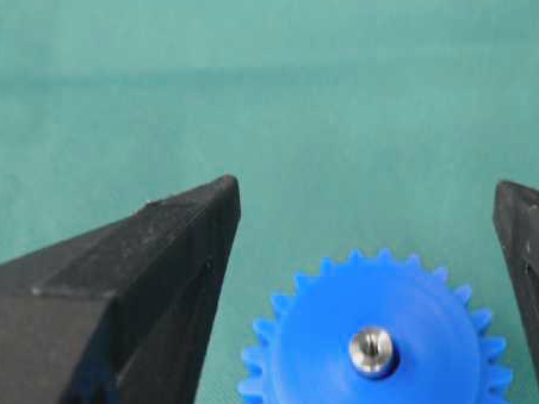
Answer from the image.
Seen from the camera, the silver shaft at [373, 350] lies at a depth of 8 inches.
